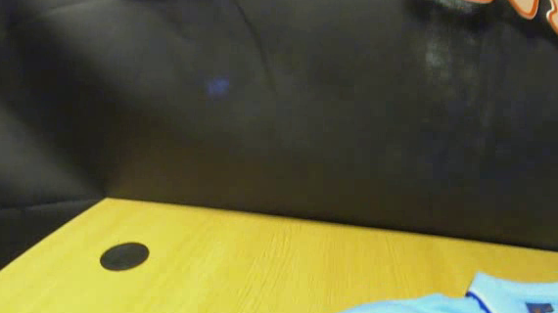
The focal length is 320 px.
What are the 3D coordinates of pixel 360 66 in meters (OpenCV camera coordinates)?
(0.078, -0.104, 0.288)

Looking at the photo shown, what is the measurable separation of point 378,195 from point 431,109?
12.1 centimetres

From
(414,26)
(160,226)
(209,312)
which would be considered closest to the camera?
(209,312)

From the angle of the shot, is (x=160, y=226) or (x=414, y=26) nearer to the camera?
(x=414, y=26)

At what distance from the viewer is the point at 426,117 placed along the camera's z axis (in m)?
0.292

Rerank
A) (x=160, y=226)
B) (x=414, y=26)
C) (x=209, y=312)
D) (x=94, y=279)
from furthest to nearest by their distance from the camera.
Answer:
(x=160, y=226) → (x=414, y=26) → (x=94, y=279) → (x=209, y=312)

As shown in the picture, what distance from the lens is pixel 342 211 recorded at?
0.340 m

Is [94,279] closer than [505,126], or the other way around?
[94,279]

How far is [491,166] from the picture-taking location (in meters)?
0.292

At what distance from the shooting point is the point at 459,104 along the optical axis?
0.281 m

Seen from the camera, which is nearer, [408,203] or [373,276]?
[373,276]

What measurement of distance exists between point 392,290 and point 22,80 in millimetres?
541

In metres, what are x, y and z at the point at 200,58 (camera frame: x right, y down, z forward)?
(-0.077, -0.120, 0.305)

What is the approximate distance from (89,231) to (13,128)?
24.7 centimetres

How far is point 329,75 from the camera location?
296 mm

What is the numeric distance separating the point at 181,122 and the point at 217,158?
0.201 ft

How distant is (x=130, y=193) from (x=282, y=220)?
20.5 centimetres

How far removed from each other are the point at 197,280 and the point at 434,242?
0.258 meters

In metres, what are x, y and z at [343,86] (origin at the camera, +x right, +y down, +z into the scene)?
(0.061, -0.080, 0.297)

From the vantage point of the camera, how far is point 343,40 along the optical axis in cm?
28.2

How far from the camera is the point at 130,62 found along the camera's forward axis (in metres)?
0.313

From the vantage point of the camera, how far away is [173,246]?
0.889 ft

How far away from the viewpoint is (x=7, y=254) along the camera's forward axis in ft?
1.186
